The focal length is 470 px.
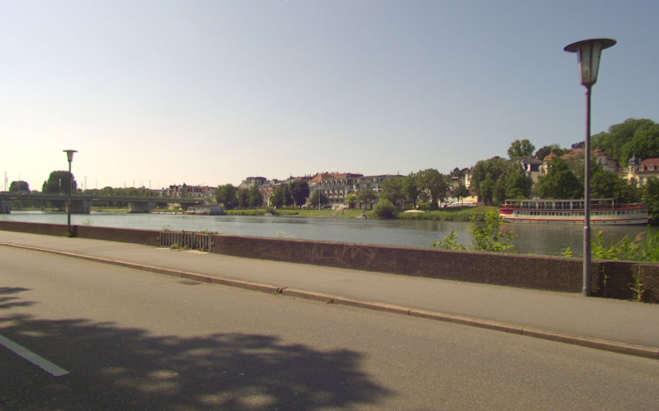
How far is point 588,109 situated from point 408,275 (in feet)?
15.0

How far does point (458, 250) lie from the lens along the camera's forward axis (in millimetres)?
9614

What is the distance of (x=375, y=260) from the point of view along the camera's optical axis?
35.6 feet

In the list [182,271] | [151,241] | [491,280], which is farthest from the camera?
[151,241]

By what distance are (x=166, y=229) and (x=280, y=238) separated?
556cm

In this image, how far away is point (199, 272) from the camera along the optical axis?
10549 millimetres

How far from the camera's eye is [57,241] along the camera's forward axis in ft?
65.9

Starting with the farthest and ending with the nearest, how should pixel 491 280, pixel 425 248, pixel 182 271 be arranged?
pixel 182 271 > pixel 425 248 > pixel 491 280

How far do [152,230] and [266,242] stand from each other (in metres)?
7.23

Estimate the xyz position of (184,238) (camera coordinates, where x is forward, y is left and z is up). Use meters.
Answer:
(15.56, 4.91, -1.08)

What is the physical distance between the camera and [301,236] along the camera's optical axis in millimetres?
13749

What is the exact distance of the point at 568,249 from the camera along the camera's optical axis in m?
10.3

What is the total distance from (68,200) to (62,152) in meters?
2.17

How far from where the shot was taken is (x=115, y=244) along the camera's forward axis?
17696mm

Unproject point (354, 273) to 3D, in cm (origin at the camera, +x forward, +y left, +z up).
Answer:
(1067, -55, -151)

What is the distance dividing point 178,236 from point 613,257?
40.6 feet

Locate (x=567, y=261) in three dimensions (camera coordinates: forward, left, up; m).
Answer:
(8.46, -4.11, -0.94)

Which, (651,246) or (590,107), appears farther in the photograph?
(651,246)

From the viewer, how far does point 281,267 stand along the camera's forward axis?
1134 cm

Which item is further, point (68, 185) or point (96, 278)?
point (68, 185)

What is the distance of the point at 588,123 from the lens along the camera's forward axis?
809 cm

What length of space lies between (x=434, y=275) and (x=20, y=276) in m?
8.95
